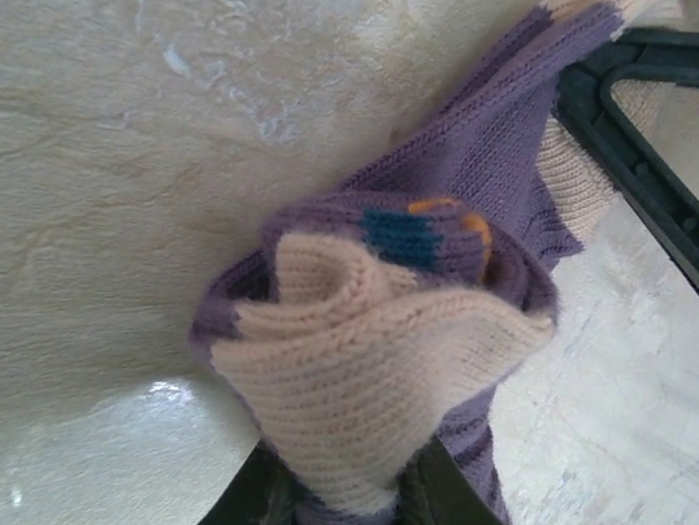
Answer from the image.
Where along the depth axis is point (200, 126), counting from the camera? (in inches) It's roughly 3.3 in from the lens.
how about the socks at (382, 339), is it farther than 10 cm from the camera nope
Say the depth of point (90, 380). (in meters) 0.088 m or so.
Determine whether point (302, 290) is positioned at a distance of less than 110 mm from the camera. yep
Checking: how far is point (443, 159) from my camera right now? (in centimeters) 10.2 cm.
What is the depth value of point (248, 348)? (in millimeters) About 69 mm.
